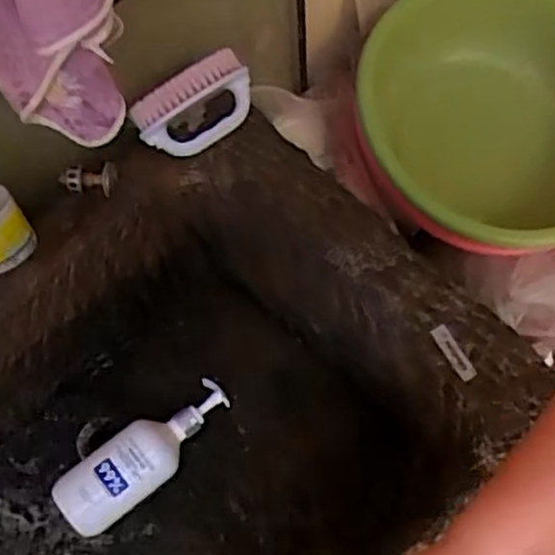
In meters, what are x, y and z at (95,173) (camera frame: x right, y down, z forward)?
(-0.191, -0.109, 0.778)

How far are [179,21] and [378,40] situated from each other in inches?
11.29

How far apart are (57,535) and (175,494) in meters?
0.14

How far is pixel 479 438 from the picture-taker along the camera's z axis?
0.67m

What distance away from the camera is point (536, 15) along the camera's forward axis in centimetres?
109.3

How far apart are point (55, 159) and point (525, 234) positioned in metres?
0.56

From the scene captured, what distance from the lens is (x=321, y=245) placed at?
30.14 inches

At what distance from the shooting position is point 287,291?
2.796 ft

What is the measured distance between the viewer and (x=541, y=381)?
2.249 ft

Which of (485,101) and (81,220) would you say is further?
(485,101)

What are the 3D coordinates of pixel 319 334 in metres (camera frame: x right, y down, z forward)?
(0.049, 0.067, 0.860)

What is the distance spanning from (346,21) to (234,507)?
65.7 centimetres

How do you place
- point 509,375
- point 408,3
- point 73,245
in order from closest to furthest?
point 509,375 → point 73,245 → point 408,3

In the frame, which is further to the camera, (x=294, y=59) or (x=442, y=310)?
(x=294, y=59)

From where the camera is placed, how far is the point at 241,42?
0.90 metres

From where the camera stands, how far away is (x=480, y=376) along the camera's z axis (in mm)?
695

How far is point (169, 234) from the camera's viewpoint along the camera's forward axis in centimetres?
83.5

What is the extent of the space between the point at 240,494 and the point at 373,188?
19.58 inches

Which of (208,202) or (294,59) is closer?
(208,202)

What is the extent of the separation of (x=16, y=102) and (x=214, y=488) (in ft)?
1.51

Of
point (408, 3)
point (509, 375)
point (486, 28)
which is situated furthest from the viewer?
point (486, 28)

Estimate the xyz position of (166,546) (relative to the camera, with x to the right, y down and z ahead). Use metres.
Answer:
(-0.122, 0.296, 0.795)

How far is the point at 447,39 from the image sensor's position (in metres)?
1.04
